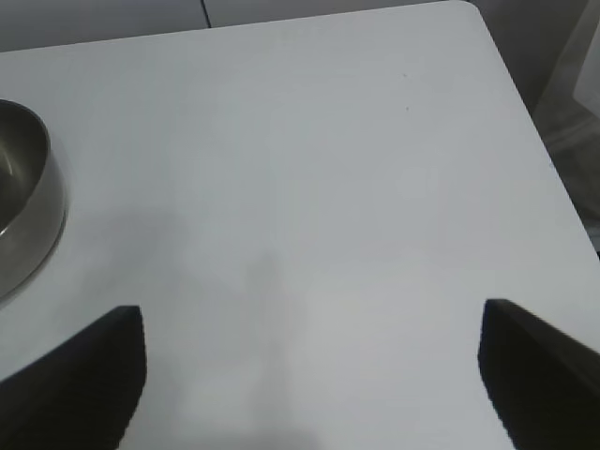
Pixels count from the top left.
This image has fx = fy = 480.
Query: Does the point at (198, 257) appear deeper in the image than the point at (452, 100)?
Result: No.
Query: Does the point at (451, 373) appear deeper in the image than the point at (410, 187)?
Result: No.
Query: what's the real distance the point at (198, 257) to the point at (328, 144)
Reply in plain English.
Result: It comes to 0.174 meters.
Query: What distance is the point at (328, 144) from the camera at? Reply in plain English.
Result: Close to 0.483 meters.
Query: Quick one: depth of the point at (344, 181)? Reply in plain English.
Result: Depth: 0.453 meters.
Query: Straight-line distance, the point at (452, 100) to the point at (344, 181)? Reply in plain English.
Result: roughly 0.158 meters
